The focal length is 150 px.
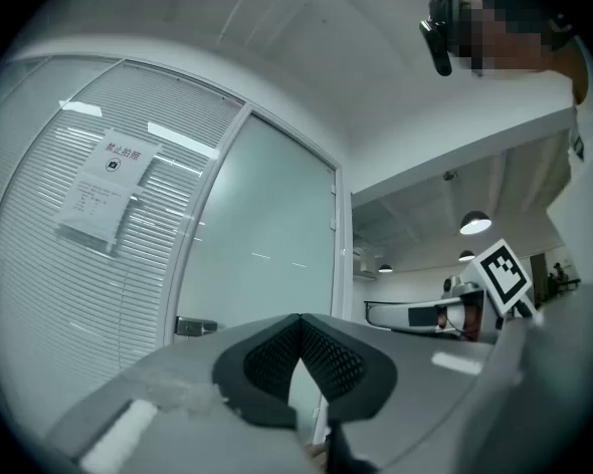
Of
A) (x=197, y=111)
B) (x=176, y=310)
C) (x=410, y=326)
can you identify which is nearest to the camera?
(x=410, y=326)

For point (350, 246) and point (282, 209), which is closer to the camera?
point (282, 209)

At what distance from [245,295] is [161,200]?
0.550 m

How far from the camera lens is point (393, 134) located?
109.6 cm

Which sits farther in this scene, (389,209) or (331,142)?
(389,209)

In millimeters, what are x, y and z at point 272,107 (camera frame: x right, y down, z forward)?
(-176, -988, 941)

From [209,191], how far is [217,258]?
31.3cm

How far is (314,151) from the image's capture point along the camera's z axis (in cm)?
115.5

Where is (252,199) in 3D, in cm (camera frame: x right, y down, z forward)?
(-23.2, -20.1, 77.6)

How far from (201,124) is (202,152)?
7.89 inches

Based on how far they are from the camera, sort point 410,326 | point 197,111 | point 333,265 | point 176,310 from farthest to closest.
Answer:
point 333,265 > point 197,111 > point 176,310 > point 410,326

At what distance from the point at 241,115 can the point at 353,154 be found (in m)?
1.194

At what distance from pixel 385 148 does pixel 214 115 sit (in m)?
1.360

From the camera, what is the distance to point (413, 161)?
898mm

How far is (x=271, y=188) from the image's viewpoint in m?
0.866

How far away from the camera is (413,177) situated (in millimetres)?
973

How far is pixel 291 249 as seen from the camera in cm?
87.2

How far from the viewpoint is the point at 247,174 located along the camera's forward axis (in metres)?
0.783

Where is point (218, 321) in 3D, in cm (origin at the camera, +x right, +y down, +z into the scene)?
(-33.4, 36.8, 56.3)

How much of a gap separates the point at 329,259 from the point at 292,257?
0.309 m

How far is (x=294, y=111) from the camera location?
1.087 meters

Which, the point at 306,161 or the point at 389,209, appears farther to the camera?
the point at 389,209

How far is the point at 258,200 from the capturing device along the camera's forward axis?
79.8 centimetres
